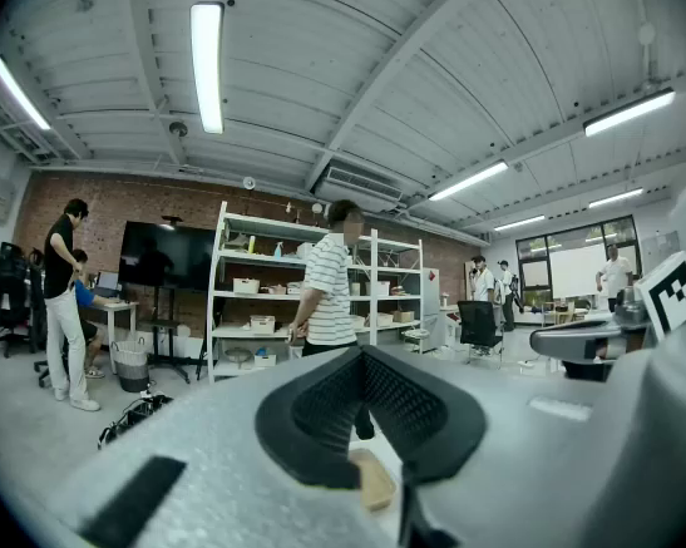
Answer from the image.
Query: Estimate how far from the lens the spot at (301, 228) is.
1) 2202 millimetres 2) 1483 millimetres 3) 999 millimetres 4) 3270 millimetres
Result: 1)
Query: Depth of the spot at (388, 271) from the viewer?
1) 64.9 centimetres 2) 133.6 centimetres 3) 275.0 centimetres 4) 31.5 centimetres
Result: 3)
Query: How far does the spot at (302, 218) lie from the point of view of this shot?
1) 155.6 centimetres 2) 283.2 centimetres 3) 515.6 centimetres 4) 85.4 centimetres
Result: 2)
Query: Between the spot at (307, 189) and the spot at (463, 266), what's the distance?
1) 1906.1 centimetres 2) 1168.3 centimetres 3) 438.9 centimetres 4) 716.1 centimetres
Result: 3)
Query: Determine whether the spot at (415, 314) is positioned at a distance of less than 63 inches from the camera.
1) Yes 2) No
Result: 2)
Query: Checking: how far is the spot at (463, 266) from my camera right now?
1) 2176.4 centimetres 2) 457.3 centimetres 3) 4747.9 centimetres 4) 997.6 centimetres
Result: 2)
